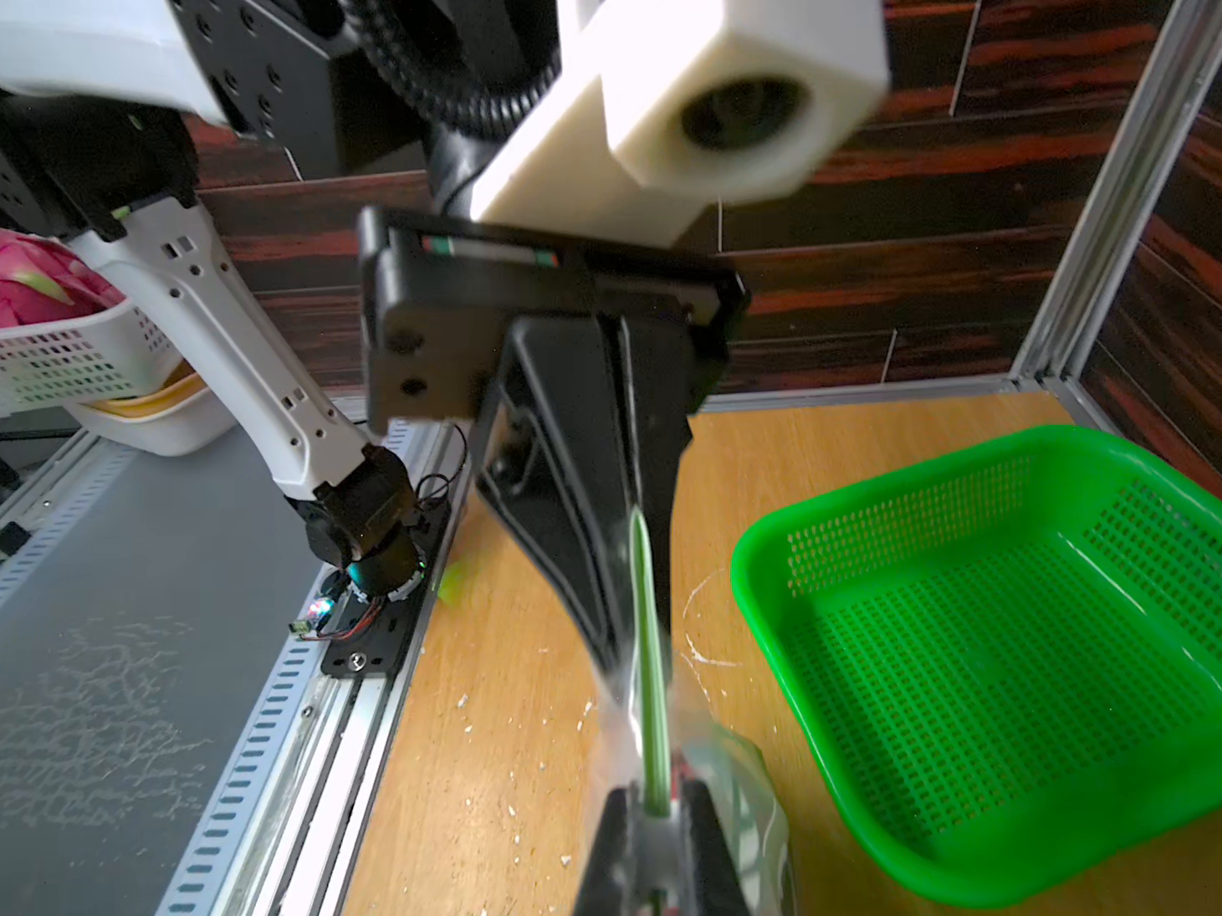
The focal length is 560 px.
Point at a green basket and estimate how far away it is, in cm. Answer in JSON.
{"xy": [1055, 653], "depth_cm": 45.8}
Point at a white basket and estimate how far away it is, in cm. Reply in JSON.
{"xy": [6, 371], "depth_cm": 62.0}
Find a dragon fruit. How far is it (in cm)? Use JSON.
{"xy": [12, 277], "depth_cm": 58.3}
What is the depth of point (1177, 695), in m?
0.429
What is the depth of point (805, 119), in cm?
8.1
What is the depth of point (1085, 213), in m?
0.616
